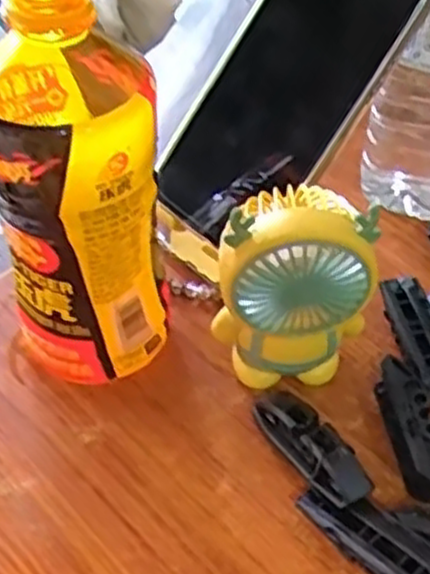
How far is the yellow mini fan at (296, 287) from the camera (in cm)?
35.8
